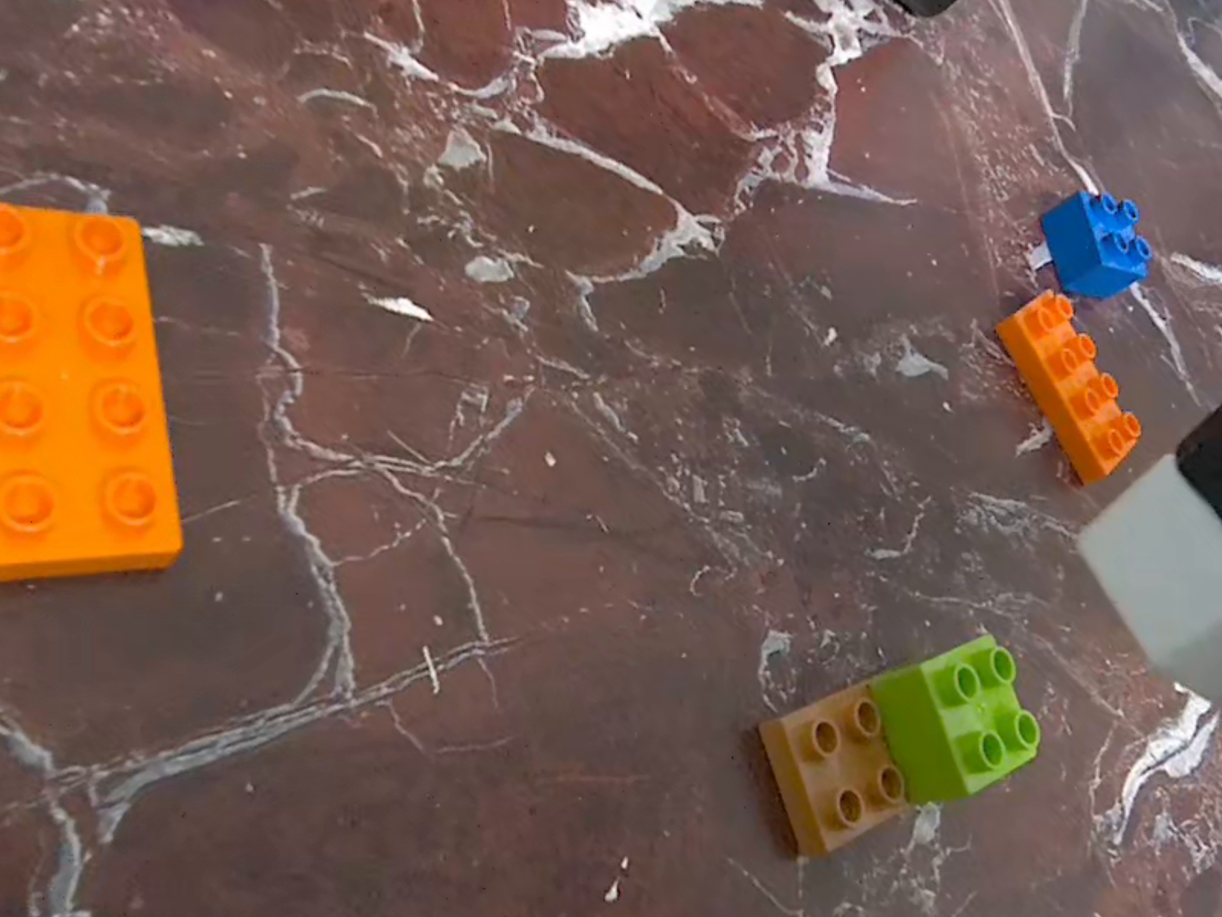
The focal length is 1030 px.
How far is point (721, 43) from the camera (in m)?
0.34
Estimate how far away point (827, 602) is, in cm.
28.5
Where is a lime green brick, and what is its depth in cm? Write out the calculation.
Pixel: (966, 737)
Endpoints: (890, 749), (1017, 699)
Span in pixels = sqrt((1017 - 890)^2 + (749 - 699)^2) = 136 px
True span: about 3.6 cm
Depth = focal length * true span / span in pixels = 1030 * 3.6 / 136 = 27.3 cm
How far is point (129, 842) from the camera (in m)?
0.17
